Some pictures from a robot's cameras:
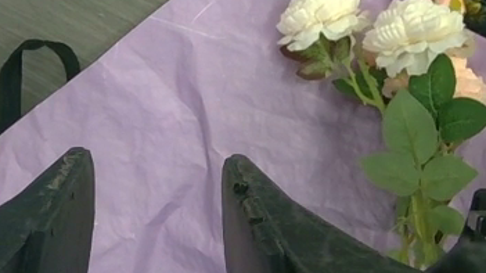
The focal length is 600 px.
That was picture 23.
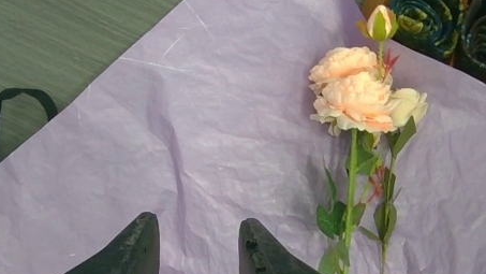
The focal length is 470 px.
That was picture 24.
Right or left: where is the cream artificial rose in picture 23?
right
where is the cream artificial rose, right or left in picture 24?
right
